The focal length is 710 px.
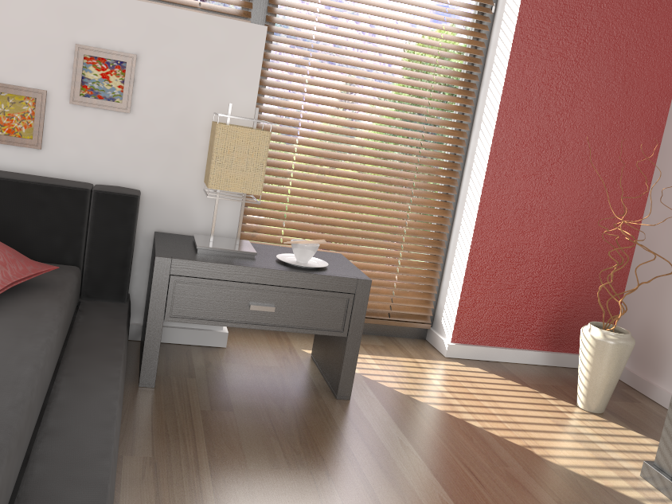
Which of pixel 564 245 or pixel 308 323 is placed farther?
pixel 564 245

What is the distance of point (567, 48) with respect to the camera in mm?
2908

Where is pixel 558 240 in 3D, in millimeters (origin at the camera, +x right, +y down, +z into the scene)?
(968, -52, 3094)

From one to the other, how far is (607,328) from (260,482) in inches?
60.3

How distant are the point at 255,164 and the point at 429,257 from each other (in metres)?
1.14

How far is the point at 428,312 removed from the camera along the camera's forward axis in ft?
10.5

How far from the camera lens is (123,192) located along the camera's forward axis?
91.6 inches

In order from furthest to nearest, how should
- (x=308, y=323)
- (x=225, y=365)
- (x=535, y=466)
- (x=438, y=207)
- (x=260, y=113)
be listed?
1. (x=438, y=207)
2. (x=260, y=113)
3. (x=225, y=365)
4. (x=308, y=323)
5. (x=535, y=466)

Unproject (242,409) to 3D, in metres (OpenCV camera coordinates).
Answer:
(-0.29, 0.49, 2.18)

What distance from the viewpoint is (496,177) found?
2956 mm

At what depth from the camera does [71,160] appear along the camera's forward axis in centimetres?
243

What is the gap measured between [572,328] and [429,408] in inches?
42.4

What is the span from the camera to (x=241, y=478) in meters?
1.78

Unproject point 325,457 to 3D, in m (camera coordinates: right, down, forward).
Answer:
(-0.03, 0.57, 1.97)

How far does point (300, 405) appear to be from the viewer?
229 cm

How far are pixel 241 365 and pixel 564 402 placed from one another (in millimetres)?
1255

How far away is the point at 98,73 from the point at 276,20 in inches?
29.8

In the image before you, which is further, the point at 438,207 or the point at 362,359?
the point at 438,207

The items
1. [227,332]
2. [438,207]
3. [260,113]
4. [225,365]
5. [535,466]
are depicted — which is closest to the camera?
[535,466]

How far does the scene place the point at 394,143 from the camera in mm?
3063

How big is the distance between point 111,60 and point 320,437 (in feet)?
4.70

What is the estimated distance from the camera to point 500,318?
311cm
